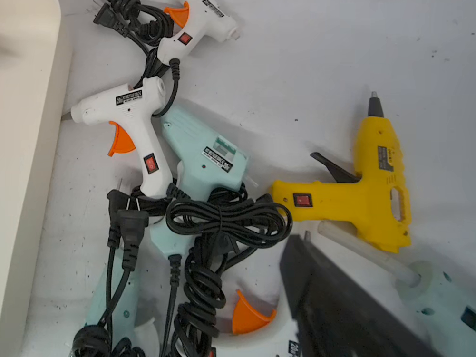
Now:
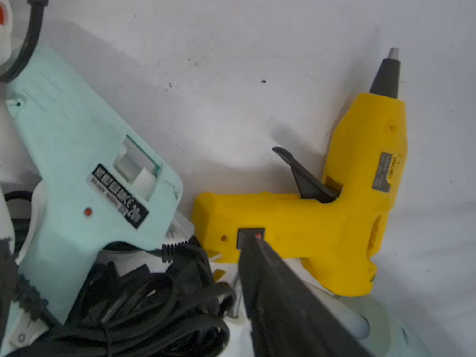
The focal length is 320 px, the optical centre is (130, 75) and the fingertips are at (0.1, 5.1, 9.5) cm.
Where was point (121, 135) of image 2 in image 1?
[215, 136]
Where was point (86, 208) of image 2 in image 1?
[202, 165]
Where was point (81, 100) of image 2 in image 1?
[195, 122]
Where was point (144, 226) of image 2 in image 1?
[231, 172]
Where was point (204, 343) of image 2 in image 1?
[271, 218]
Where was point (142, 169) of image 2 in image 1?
[228, 152]
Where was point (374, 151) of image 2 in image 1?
[373, 146]
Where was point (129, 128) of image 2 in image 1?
[219, 135]
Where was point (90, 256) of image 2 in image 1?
[208, 186]
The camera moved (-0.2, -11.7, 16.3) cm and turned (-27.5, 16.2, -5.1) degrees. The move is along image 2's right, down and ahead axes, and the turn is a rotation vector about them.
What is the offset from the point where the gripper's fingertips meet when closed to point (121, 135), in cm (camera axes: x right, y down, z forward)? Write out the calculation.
Same point in image 1: (215, 136)
Lens distortion: small
Without the rotation = (215, 136) rotated by (27.5, -16.2, 5.1) degrees = (123, -18)
Shift in y = -18 - 135 = -153 px
Pixels from centre = -18 - 75 = -93 px
Depth = (focal length · move down - pixels from centre · move ahead) / shift = (320 · (-11.7) - (-93) · 16.3) / (-153) = (-3744 - (-1515.9)) / (-153) = -2228.1 / (-153) = 14.6 cm
Right of the camera ≈ -0.4 cm
Down from the camera ≈ 2.5 cm
From the fingertips = (right, down, depth) - fingertips = (-0.4, 2.5, 14.6) - (0.1, 5.1, 9.5) = (-0.5, -2.6, 5.1) cm
Between the fingers? no
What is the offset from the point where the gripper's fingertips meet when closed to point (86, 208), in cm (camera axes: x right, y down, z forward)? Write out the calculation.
Same point in image 1: (202, 165)
Lens distortion: small
Without the rotation = (202, 165) rotated by (27.5, -16.2, 5.1) degrees = (107, 9)
Shift in y = 9 - 208 = -199 px
Pixels from centre = 9 - 75 = -66 px
Depth = (focal length · move down - pixels from centre · move ahead) / shift = (320 · (-11.7) - (-66) · 16.3) / (-199) = (-3744 - (-1075.8)) / (-199) = -2668.2 / (-199) = 13.4 cm
Right of the camera ≈ -1.9 cm
Down from the camera ≈ 5.2 cm
From the fingertips = (right, down, depth) - fingertips = (-1.9, 5.2, 13.4) - (0.1, 5.1, 9.5) = (-2.0, 0.1, 3.9) cm
Between the fingers? no
